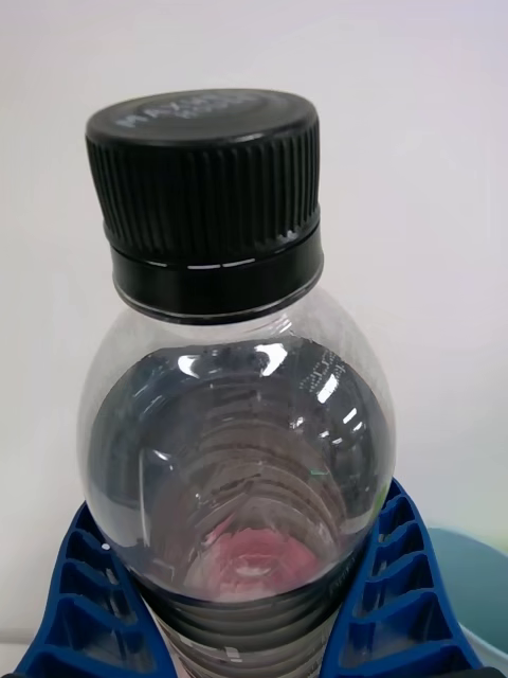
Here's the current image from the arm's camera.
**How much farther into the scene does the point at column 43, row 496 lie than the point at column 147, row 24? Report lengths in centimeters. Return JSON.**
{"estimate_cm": 8.1}

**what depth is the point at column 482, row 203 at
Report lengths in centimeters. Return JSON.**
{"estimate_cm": 37.8}

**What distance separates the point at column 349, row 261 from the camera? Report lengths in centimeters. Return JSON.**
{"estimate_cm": 38.2}

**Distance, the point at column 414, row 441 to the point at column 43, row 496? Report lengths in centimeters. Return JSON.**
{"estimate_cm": 37.8}

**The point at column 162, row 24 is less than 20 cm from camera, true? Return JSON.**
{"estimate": false}

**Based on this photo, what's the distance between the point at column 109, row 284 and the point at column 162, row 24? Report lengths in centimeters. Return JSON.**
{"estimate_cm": 20.8}

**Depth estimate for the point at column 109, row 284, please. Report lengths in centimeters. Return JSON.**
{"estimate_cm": 36.0}

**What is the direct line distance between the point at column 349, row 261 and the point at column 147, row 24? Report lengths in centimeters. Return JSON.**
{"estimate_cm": 25.0}

